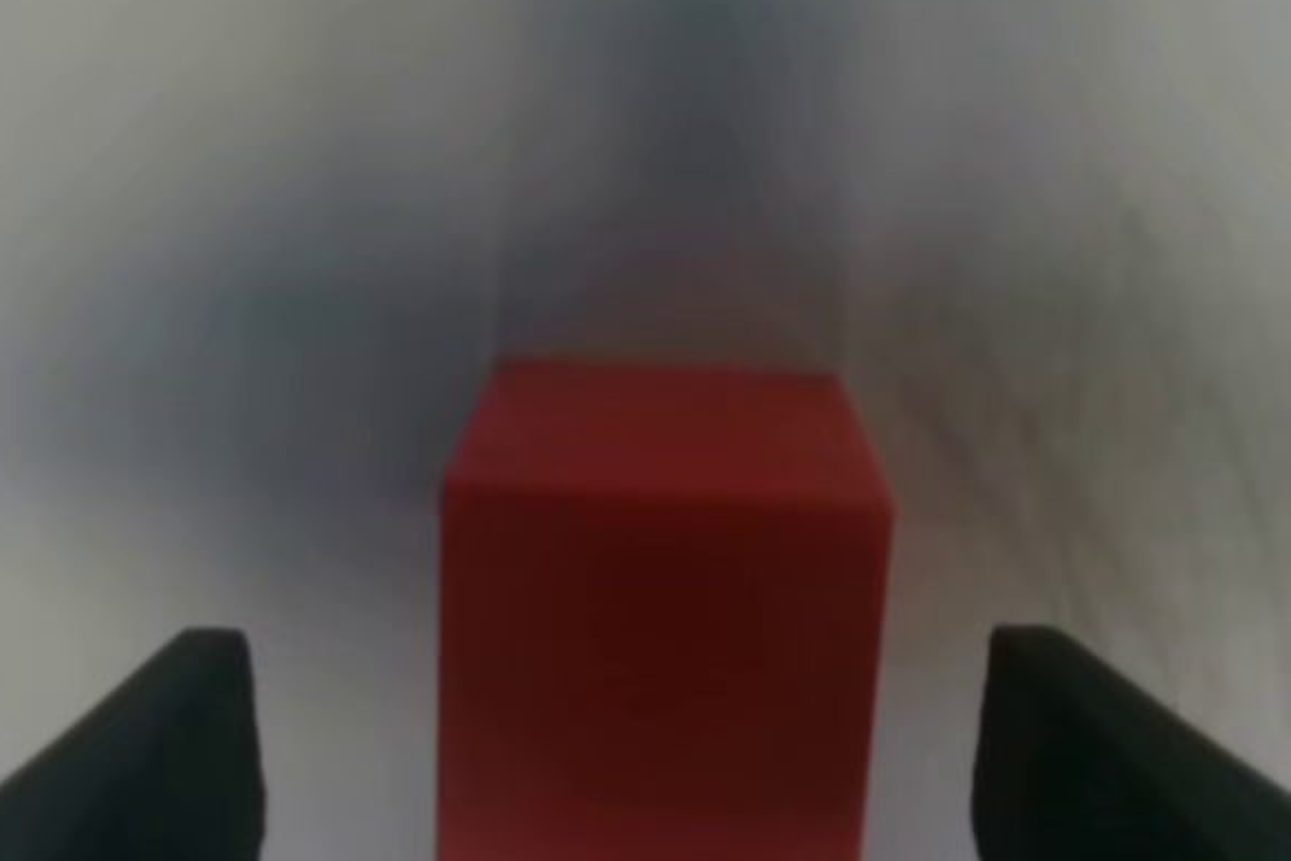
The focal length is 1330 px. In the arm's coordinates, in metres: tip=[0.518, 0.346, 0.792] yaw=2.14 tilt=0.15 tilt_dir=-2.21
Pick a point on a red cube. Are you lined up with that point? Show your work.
Red cube: at (666, 536)
Where the gripper would land: (634, 672)
Offset right in the image ≈ 0.003 m
Offset up in the image ≈ 0.014 m
Image right, in the arm's axes = (cos(yaw), sin(yaw)) = (cos(2.14), sin(2.14)) = (-0.539, 0.842)
Image up, in the arm's axes = (-sin(yaw), cos(yaw)) = (-0.842, -0.539)
Move = offset right * image right + offset up * image up = 0.003 * (-0.539, 0.842) + 0.014 * (-0.842, -0.539) = (-0.013, -0.005) m
Goal = tip + move = (0.518, 0.346) + (-0.013, -0.005) = (0.505, 0.341) m
Length of the move = sqrt((-0.013)^2 + (-0.005)^2) = 0.014 m
Lined up (within 0.02 m)? 0.014 < 0.02, so yes
